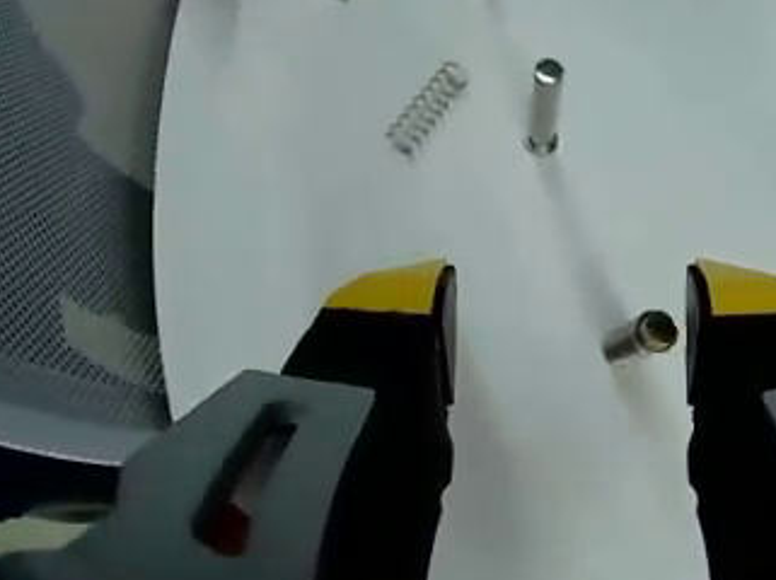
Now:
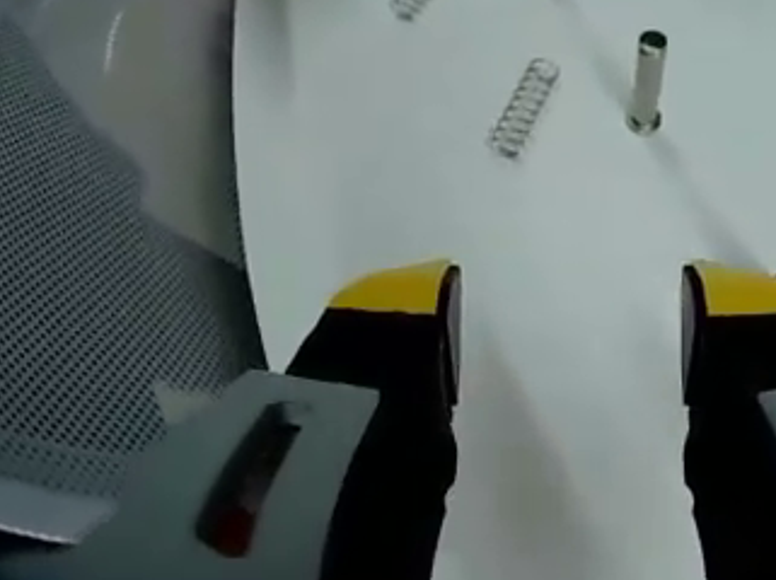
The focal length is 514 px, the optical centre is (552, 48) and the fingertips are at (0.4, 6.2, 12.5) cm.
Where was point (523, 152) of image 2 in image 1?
[418, 151]
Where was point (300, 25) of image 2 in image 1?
out of view
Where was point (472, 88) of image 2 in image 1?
[383, 80]
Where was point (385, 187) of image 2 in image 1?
[288, 159]
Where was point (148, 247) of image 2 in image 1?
[76, 171]
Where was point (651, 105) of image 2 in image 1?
[547, 128]
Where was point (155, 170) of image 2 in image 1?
[93, 99]
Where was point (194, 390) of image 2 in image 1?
[94, 305]
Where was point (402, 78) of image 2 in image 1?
[325, 57]
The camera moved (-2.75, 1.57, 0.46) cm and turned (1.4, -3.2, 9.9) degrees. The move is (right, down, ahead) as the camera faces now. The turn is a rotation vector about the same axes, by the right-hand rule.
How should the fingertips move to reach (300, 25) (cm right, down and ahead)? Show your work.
In image 1: out of view, so can't triangulate
Depth ≈ 30.7 cm
Right of the camera ≈ -16.5 cm
Down from the camera ≈ -1.5 cm
Offset = (right, down, depth) - fingertips = (-16.5, -1.5, 30.7) - (0.4, 6.2, 12.5) = (-16.9, -7.7, 18.2) cm
If I closed now, would that point be between the fingertips? no
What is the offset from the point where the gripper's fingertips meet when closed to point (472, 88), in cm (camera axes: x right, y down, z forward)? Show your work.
In image 1: (383, 80)
Lens distortion: too large to triangulate
Depth ≈ 26.3 cm
Right of the camera = (x - centre x) × depth / focal length = (472 - 552) × 26.3 / 514 = -4.1 cm
Down from the camera = (y - centre y) × depth / focal length = (88 - 48) × 26.3 / 514 = 2.0 cm
Offset = (right, down, depth) - fingertips = (-4.1, 2.0, 26.3) - (0.4, 6.2, 12.5) = (-4.5, -4.2, 13.8) cm
If I closed now, would that point be between the fingertips? no
